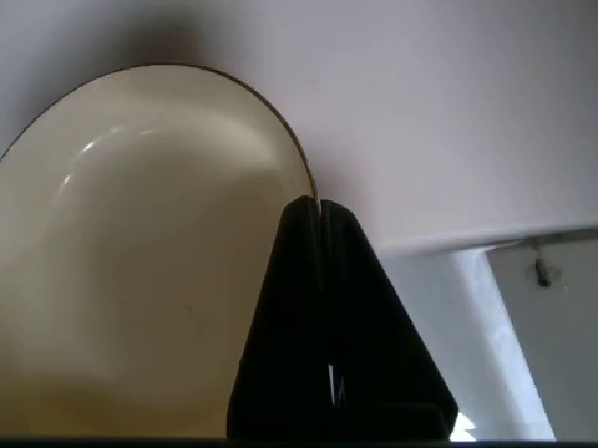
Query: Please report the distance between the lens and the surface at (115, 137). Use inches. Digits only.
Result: 7.4
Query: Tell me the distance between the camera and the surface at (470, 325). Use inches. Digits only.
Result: 22.7
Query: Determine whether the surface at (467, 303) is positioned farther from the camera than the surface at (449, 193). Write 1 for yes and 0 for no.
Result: 1
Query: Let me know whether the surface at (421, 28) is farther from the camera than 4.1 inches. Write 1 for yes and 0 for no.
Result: 1
